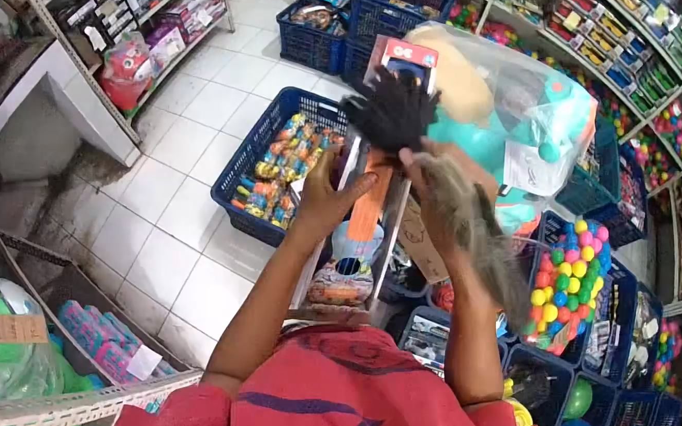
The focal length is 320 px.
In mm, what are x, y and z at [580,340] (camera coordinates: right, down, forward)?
(1067, 517, 1014)

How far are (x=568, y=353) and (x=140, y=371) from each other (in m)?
1.647

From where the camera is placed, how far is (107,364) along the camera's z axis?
27.37 inches

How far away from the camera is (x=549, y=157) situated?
15.40 inches

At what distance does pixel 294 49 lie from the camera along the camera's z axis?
171.6cm

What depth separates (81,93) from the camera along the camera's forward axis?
98.1cm

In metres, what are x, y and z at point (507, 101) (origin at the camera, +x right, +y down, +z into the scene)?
(0.879, -0.601, 1.436)

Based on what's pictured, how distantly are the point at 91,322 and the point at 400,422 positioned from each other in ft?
3.583

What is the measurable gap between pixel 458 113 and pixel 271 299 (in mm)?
542

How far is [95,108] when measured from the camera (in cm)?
109.9

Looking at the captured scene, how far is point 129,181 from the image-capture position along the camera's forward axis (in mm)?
1483

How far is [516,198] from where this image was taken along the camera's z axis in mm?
595

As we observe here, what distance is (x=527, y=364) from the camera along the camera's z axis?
1280mm

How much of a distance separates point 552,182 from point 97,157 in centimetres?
213.2

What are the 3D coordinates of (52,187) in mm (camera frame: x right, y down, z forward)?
(-1768, -217, 1357)

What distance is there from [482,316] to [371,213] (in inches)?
6.97

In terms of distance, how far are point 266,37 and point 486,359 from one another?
2.346 m

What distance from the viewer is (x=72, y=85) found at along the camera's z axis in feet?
2.967
